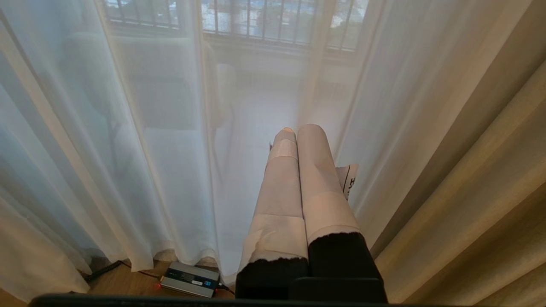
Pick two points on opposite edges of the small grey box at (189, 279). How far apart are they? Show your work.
Actual span: about 22.3 cm
Endpoints: (165, 272), (217, 287)
Span in pixels = sqrt((217 - 165)^2 + (287 - 272)^2) = 54 px
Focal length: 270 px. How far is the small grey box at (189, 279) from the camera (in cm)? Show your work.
Distance = focal length * actual span / span in pixels = 270 * 22.3 / 54 = 111.5 cm
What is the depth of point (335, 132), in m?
0.600
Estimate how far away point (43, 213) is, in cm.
83.2
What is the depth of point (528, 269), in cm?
50.5
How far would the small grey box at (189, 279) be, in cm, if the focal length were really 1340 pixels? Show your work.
Distance = focal length * actual span / span in pixels = 1340 * 22.3 / 54 = 553.4 cm
